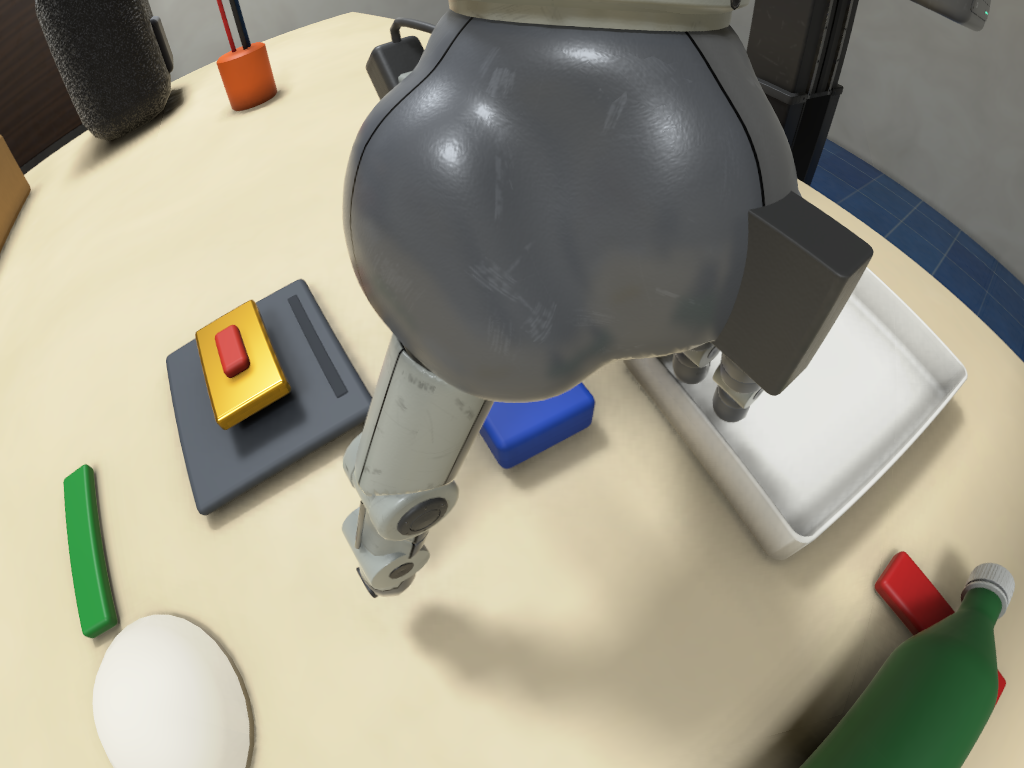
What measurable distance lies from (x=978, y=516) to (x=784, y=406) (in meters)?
0.176

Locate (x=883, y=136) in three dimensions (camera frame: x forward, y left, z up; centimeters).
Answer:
(207.1, -223.1, 148.7)

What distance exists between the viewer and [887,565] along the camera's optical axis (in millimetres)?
208

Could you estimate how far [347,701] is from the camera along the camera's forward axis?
0.193 metres

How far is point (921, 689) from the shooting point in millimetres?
125

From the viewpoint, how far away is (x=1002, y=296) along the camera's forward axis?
62.56 inches

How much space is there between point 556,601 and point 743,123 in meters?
0.217

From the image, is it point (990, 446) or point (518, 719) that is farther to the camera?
point (990, 446)

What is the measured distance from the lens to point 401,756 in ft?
0.583

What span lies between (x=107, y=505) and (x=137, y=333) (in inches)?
6.75

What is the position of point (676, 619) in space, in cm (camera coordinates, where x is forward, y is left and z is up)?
(21.2, -8.1, -11.6)

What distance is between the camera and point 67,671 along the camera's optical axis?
18.2 cm

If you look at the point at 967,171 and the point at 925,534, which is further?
the point at 967,171

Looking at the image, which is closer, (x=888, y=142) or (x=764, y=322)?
(x=764, y=322)

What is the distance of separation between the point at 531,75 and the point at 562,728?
23.8cm

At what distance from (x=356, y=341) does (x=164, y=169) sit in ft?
1.850

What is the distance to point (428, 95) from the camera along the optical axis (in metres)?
0.068

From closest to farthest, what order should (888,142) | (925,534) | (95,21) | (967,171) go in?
1. (925,534)
2. (95,21)
3. (967,171)
4. (888,142)

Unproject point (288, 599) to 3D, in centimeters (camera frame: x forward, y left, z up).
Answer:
(22.4, 11.9, -11.4)

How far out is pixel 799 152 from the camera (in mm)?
685

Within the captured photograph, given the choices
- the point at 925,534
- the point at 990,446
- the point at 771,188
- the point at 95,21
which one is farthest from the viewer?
the point at 95,21

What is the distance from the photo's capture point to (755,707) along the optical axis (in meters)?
0.180

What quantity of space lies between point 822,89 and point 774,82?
12.5 centimetres
